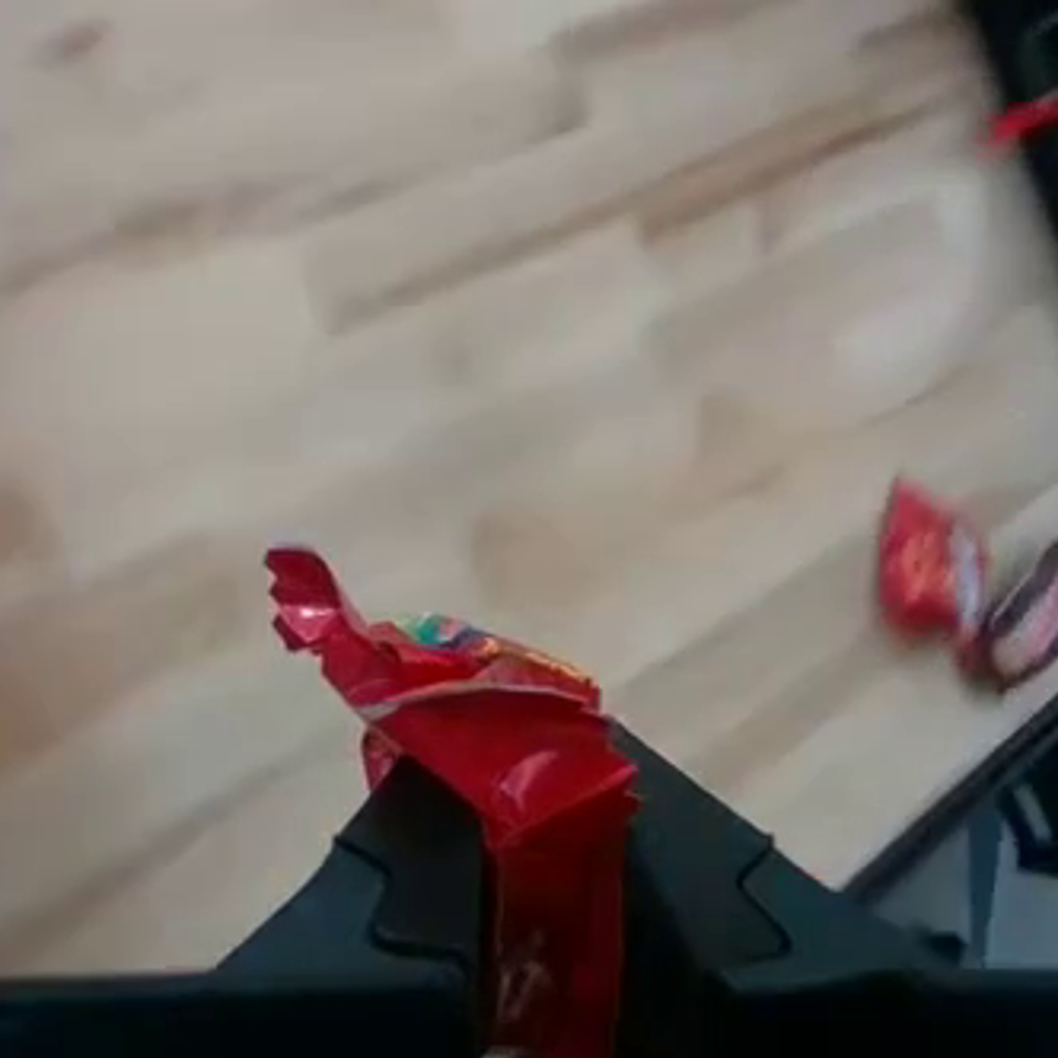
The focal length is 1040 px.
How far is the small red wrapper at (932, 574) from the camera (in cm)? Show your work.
Physical size ≈ 6.5 cm
Edges: (928, 636), (938, 506)
Size in the image = √((938 - 928)² + (636 - 506)²) = 130 px
Depth = focal length · physical size / size in the image = 1040 · 6.5 / 130 = 52.0 cm
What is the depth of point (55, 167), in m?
0.354
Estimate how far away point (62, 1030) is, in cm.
3.5
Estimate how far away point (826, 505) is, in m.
0.495
